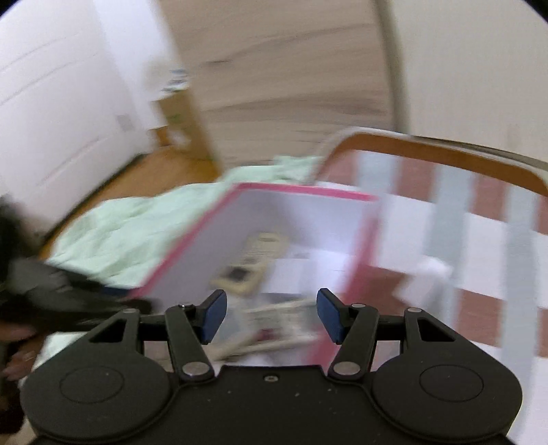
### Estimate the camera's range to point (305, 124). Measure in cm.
43.4

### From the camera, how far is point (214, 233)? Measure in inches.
13.8

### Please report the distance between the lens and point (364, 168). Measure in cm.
40.1

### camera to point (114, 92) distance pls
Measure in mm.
1013

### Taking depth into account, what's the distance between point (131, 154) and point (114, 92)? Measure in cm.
38.2

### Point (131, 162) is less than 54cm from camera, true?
No.

